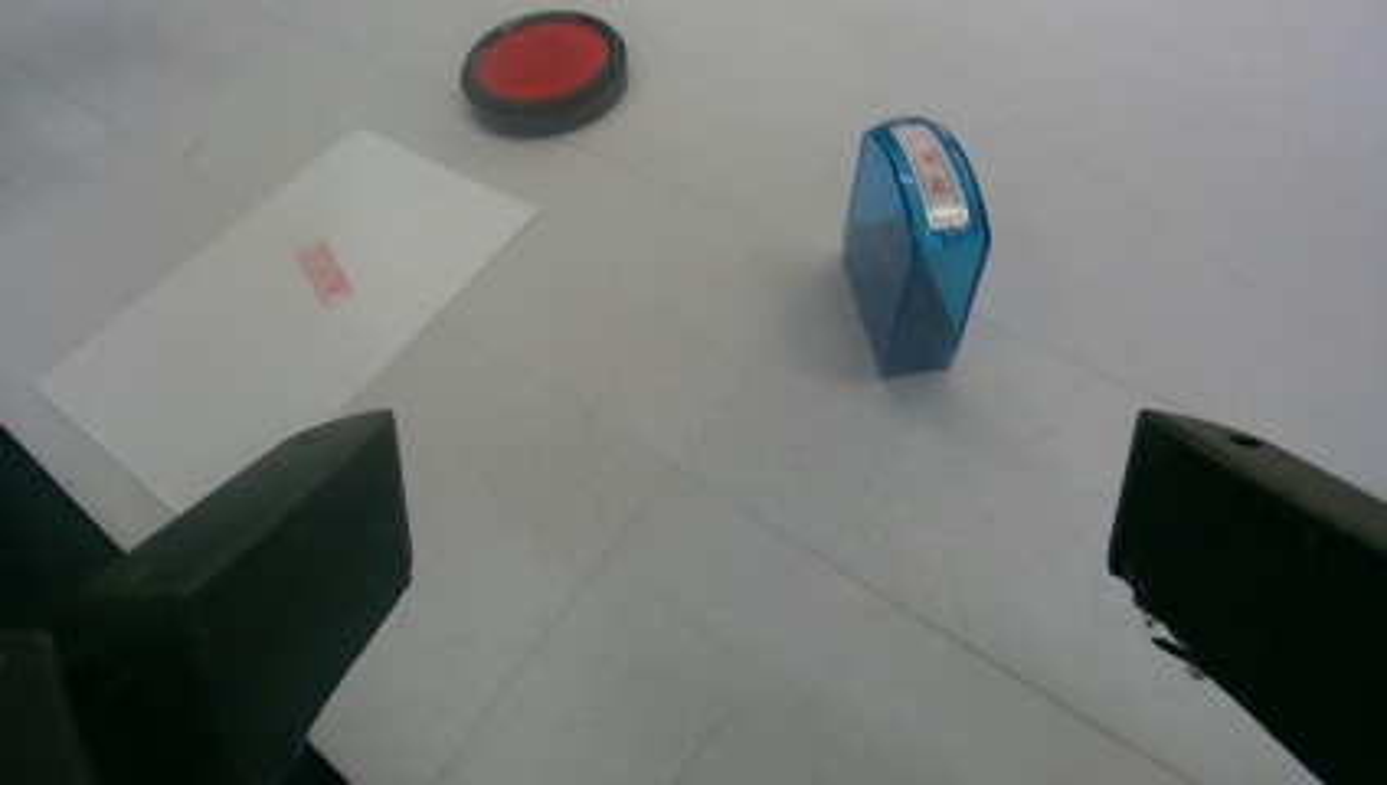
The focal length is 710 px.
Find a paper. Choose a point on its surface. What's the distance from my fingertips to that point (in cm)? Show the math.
Where the fingertips would meet: pixel (748, 433), depth ≈ 11.2 cm
Paper: pixel (237, 358), depth ≈ 23.9 cm
Ahead = object depth - fingertip depth = 23.9 - 11.2 = 12.7 cm
Right of the fingertips ≈ -16.3 cm
Down from the fingertips ≈ -1.8 cm
Distance = √(ahead² + right² + down²) = √(12.7² + (-16.3)² + (-1.8)²) = 20.7 cm
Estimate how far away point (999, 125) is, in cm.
26.4
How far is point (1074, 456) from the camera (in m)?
0.19
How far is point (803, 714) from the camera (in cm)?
16.5
